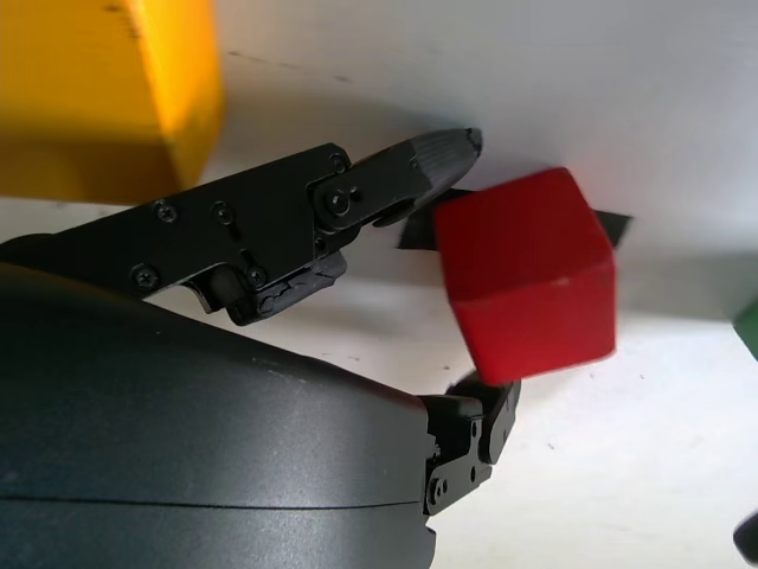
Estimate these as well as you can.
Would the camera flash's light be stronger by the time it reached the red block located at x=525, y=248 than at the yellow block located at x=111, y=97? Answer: No
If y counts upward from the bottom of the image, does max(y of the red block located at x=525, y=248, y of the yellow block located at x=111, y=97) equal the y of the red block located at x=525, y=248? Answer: No
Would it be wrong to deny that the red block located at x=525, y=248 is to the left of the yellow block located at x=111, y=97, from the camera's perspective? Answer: No
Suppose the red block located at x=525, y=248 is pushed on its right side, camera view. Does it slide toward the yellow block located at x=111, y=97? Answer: Yes
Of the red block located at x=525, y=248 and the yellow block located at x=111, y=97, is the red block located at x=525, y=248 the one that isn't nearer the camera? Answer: Yes
